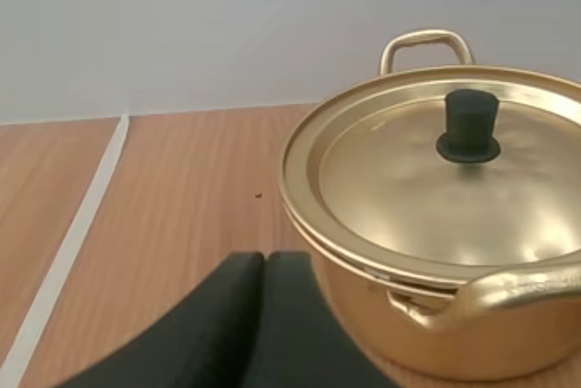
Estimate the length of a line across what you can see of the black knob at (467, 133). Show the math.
Real size ~ 3.2 cm
Opposite edges: (467, 89), (467, 163)
Size in the image = 163 - 89 = 74 px
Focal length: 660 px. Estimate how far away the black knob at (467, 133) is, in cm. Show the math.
Depth = focal length * real size / size in the image = 660 * 3.2 / 74 = 28.5 cm
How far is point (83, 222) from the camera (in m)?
0.39
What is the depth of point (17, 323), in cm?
31.9
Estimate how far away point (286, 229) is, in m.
0.37
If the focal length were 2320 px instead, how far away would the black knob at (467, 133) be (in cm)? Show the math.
Depth = focal length * real size / size in the image = 2320 * 3.2 / 74 = 100.3 cm
